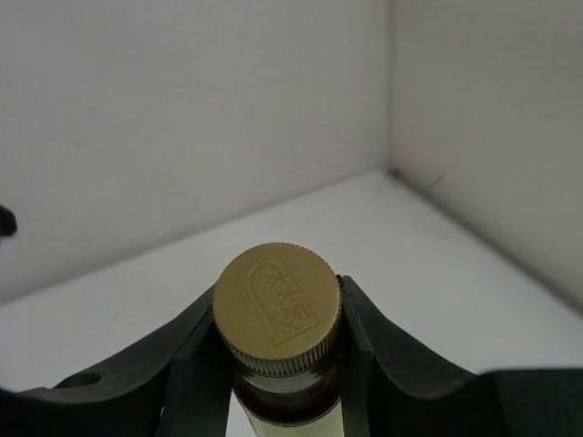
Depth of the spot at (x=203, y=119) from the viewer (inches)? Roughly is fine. I'd estimate 25 in.
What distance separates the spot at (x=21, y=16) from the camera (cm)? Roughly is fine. It's 50 cm away.
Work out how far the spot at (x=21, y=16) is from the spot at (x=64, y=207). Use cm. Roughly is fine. My estimate is 23 cm.
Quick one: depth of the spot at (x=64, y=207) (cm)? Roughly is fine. About 62 cm from the camera.
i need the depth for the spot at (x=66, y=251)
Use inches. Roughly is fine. 26 in or so.
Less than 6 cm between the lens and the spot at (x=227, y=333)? nope
